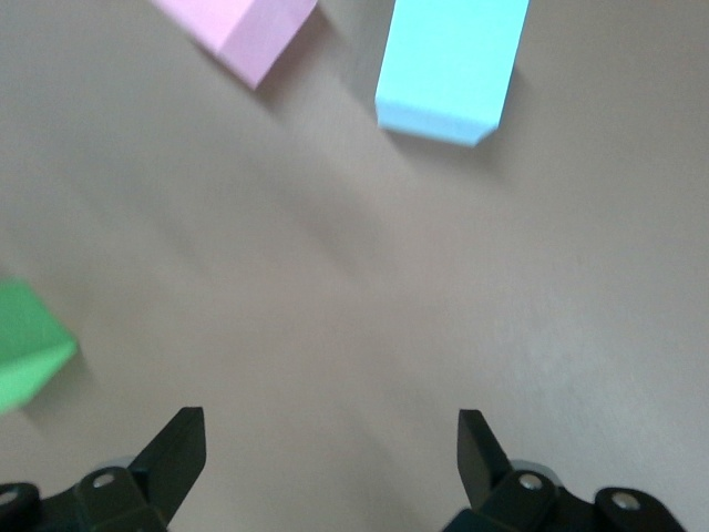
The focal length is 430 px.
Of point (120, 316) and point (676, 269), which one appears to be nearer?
point (676, 269)

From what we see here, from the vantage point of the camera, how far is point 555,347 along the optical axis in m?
0.270

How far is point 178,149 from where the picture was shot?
0.904 ft

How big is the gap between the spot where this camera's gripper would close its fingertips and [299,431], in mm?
140

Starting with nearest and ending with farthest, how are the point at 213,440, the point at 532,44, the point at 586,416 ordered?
the point at 532,44
the point at 586,416
the point at 213,440

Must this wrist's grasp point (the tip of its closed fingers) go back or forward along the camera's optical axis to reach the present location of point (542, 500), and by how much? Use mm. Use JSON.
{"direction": "back", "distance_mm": 67}

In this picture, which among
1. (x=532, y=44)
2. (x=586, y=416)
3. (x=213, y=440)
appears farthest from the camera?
(x=213, y=440)

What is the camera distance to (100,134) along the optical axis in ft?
0.915

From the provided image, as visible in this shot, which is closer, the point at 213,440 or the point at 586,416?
the point at 586,416

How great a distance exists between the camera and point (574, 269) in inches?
10.37

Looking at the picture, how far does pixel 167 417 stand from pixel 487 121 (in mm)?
279

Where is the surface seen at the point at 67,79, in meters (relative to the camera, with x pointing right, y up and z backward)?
(-0.189, 0.124, -0.276)

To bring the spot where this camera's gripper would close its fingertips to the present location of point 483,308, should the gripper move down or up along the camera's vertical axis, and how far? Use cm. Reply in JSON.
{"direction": "up", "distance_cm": 3.8}

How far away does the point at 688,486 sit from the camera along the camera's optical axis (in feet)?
0.902

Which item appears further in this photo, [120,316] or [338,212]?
[120,316]

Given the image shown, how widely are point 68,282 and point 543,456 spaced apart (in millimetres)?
342

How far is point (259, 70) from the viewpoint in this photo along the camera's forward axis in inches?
10.08

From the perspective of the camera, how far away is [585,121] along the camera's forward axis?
253 mm

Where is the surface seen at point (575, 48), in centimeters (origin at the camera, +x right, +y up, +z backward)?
(12.7, 13.0, -24.8)

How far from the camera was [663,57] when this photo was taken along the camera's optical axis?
245 mm

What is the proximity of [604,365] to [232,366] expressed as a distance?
9.53 inches

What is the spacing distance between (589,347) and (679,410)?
7.0 cm

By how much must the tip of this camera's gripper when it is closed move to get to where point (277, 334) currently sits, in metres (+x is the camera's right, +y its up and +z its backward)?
(-0.043, 0.020, -0.121)

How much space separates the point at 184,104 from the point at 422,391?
9.46 inches

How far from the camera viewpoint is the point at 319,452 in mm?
293

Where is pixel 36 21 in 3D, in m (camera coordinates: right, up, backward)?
(-0.206, 0.159, -0.273)

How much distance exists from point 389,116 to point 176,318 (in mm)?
191
